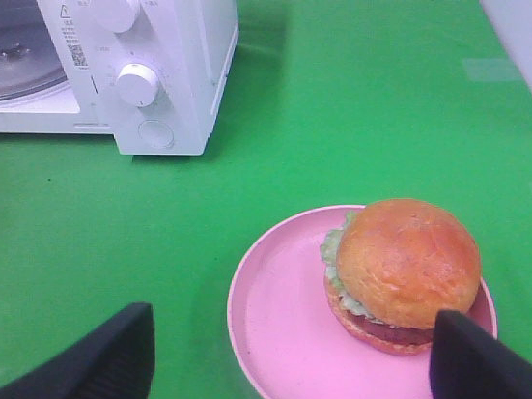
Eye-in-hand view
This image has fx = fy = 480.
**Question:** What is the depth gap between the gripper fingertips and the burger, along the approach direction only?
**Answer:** approximately 7.3 inches

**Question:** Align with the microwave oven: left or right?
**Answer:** left

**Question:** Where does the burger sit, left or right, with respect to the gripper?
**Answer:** right

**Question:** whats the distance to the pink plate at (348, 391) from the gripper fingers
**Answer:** approximately 9.9 inches

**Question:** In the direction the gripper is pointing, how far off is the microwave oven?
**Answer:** approximately 14.0 inches

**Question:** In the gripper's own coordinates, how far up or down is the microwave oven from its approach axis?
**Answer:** up 1.5 inches

